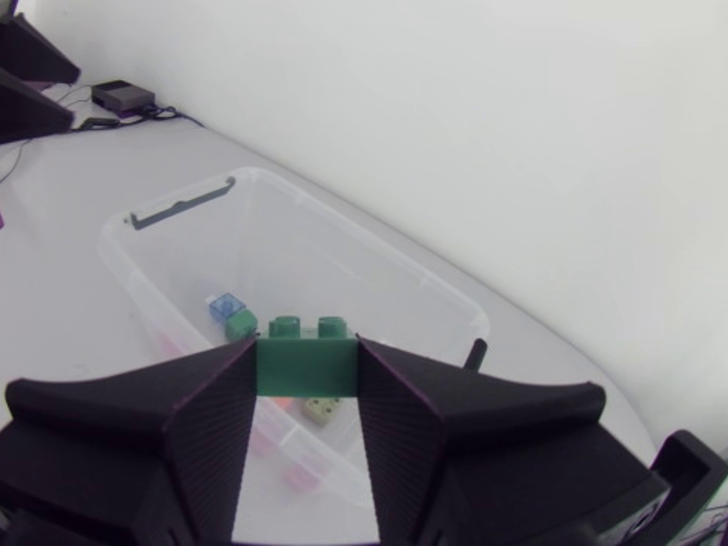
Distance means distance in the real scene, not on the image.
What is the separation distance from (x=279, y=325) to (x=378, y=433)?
0.161 ft

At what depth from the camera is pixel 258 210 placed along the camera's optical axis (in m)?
0.349

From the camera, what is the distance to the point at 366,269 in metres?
0.317

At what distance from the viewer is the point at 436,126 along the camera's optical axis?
0.550m

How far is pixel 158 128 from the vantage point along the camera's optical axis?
2.320ft

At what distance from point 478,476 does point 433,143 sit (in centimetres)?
59.5

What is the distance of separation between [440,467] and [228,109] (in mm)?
865

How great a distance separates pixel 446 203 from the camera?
61.3 centimetres

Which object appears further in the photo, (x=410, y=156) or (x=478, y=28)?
(x=410, y=156)

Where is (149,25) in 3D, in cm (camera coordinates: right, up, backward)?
(-60.7, 74.3, -67.6)

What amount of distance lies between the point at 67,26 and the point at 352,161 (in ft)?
5.430

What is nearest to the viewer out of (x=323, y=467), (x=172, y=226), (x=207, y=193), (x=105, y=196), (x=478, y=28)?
(x=323, y=467)

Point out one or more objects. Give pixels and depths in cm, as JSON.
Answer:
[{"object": "green brick", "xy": [307, 360], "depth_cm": 10.1}, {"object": "container", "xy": [340, 243], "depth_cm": 32.0}]

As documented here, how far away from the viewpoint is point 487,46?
0.438 m

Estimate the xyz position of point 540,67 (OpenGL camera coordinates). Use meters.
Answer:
(0.291, 0.309, -0.418)

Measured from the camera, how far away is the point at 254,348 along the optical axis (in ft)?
0.313

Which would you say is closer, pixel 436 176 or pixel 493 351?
pixel 493 351

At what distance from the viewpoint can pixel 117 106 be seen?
680mm
